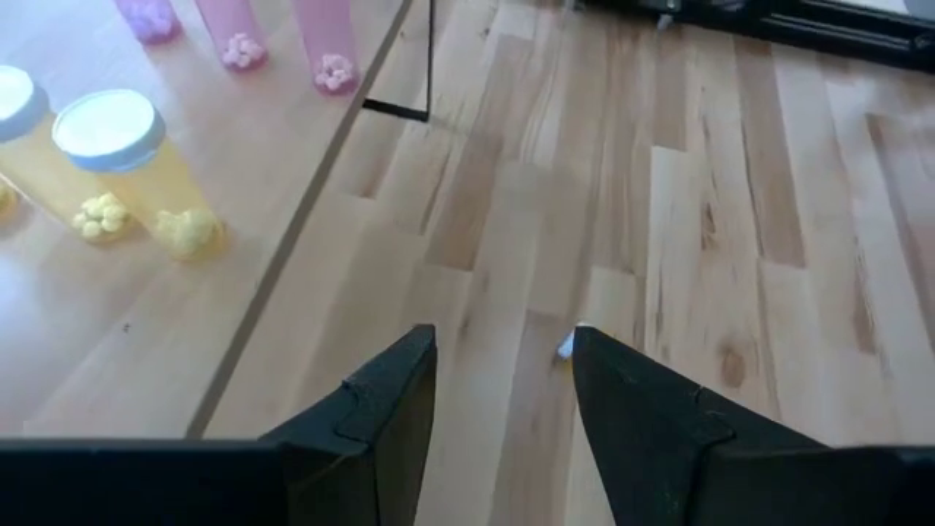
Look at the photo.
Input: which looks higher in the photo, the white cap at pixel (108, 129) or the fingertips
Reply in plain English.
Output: In the photo, the white cap at pixel (108, 129) appears higher than the fingertips.
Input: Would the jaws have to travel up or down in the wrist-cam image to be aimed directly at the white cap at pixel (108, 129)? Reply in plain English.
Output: To aim directly at the white cap at pixel (108, 129), the end effector must shift, in its own camera frame, up.
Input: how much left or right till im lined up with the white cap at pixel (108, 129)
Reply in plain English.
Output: The side offset from the fingertips to the white cap at pixel (108, 129) works out to 11.1 cm to the left.
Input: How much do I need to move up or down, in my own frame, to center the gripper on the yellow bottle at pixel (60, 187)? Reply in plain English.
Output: The gripper-frame vertical offset from the gripper line to the yellow bottle at pixel (60, 187) comes out to 2.6 cm up.
